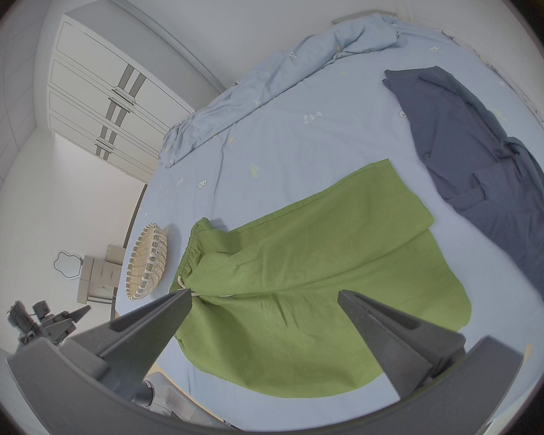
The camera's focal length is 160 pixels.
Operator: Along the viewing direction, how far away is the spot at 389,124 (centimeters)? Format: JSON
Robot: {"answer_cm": 24.5}
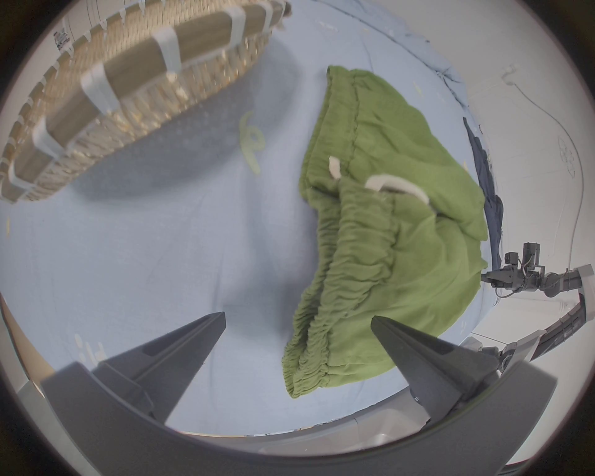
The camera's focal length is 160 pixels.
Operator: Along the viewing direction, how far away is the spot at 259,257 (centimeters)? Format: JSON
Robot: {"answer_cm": 11.0}
